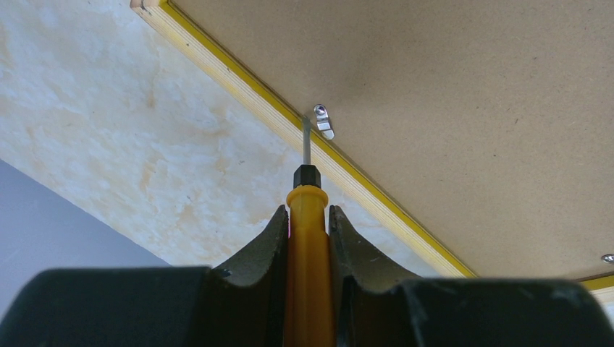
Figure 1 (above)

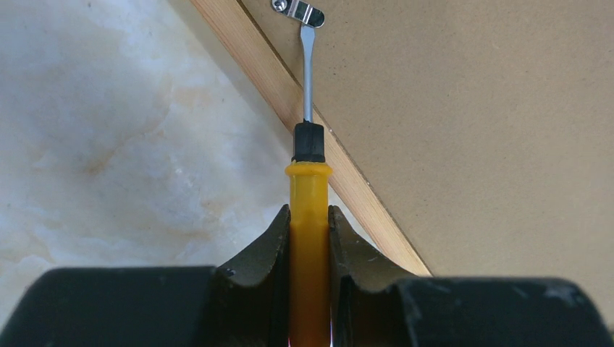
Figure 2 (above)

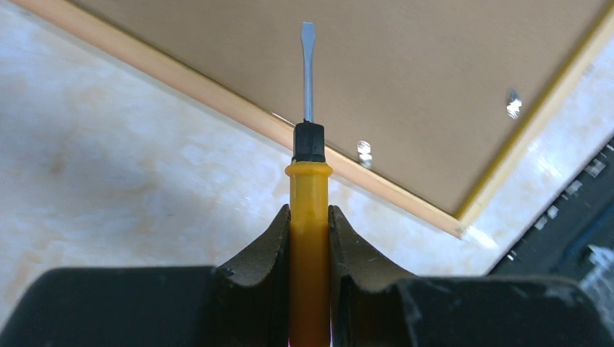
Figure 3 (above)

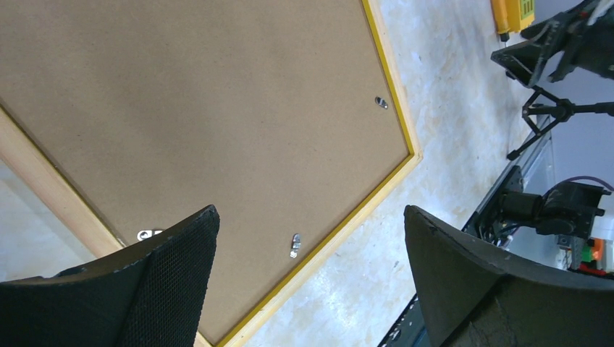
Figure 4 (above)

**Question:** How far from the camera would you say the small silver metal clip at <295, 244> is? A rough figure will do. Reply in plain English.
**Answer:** Maybe 0.31 m.

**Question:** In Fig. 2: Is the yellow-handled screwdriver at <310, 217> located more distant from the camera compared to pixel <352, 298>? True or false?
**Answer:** true

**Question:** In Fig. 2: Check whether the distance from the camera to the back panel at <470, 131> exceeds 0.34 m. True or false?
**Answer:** false

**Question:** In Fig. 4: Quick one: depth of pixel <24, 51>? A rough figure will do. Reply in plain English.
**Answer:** That's 0.18 m.

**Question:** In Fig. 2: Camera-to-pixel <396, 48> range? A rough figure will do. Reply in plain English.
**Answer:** Roughly 0.15 m from the viewpoint.

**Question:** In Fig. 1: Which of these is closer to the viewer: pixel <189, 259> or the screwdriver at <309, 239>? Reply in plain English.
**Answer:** It's the screwdriver at <309, 239>.

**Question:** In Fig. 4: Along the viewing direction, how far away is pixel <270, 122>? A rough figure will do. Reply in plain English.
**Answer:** Roughly 0.28 m from the viewpoint.

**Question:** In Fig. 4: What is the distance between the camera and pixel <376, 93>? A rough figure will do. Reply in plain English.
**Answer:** The camera is 0.36 m from pixel <376, 93>.

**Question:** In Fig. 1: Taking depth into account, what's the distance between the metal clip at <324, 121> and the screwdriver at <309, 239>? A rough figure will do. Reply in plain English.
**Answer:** Approximately 0.10 m.

